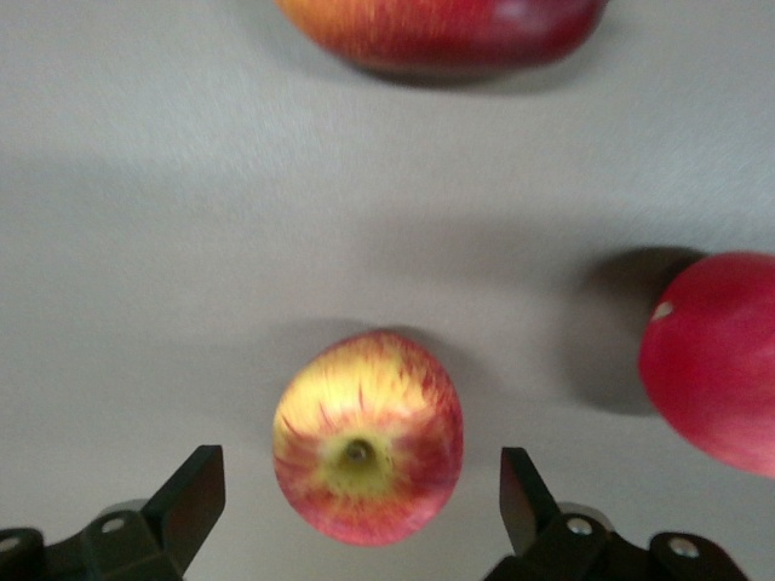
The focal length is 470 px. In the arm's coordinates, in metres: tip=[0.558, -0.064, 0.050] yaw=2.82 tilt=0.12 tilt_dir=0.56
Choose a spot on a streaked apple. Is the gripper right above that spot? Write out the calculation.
Streaked apple: pixel (367, 438)
Going straight down, the gripper lands at: (361, 473)
Gap right in the picture ≈ 0.003 m
Gap up in the picture ≈ 0.015 m
Picture right, in the arm's axes = (cos(yaw), sin(yaw)) = (cos(2.82), sin(2.82)) = (-0.949, 0.316)
Picture up, in the arm's axes = (-sin(yaw), cos(yaw)) = (-0.316, -0.949)
Move = gap right * picture right + gap up * picture up = 0.003 * (-0.949, 0.316) + 0.015 * (-0.316, -0.949) = (-0.008, -0.013) m
Goal = tip + move = (0.558, -0.064) + (-0.008, -0.013) = (0.550, -0.077) m
Length of the move = sqrt((-0.008)^2 + (-0.013)^2) = 0.015 m
Lined up (within 0.02 m)? 0.015 < 0.02, so yes
